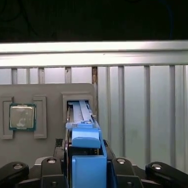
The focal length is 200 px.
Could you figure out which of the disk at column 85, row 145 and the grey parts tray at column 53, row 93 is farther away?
grey parts tray
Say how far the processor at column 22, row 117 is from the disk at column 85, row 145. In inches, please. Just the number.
6.5
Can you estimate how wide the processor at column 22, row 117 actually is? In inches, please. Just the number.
1.4
